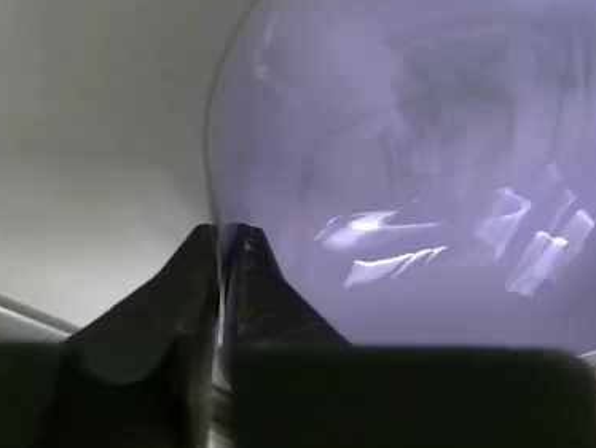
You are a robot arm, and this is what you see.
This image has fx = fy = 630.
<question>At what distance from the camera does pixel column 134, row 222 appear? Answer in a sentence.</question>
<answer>It's 18 cm away.</answer>
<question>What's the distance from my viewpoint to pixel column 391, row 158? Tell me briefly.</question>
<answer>16 cm or so.</answer>
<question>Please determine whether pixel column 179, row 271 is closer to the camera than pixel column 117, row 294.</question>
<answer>yes</answer>
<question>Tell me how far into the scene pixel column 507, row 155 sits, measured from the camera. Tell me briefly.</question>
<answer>Depth: 17 cm.</answer>
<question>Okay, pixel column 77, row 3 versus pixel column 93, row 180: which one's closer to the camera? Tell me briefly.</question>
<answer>Pixel column 77, row 3, I think.</answer>
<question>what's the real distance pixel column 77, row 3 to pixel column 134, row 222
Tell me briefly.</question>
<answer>Looks like 7 cm.</answer>
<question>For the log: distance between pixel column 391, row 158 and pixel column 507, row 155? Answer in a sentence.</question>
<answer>The distance is about 3 cm.</answer>
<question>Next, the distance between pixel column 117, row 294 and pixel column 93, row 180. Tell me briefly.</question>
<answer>Best guess: 5 cm.</answer>
